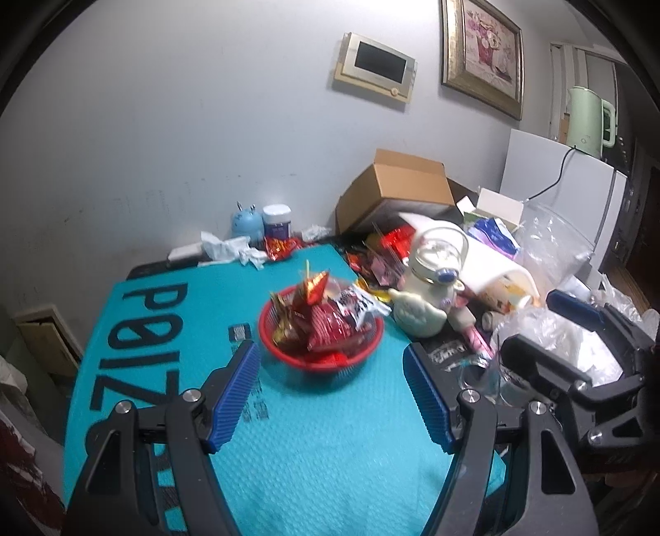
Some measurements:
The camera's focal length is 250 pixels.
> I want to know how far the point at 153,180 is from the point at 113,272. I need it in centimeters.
Approximately 30.9 centimeters.
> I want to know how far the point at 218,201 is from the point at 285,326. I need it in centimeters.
Approximately 41.9 centimeters.
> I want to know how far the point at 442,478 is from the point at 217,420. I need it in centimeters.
Approximately 29.7 centimeters.
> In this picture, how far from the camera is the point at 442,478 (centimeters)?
21.0 centimeters.
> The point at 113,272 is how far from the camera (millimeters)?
Roughly 548 millimeters.
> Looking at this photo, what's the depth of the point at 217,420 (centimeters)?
It's about 6.7 centimeters away.
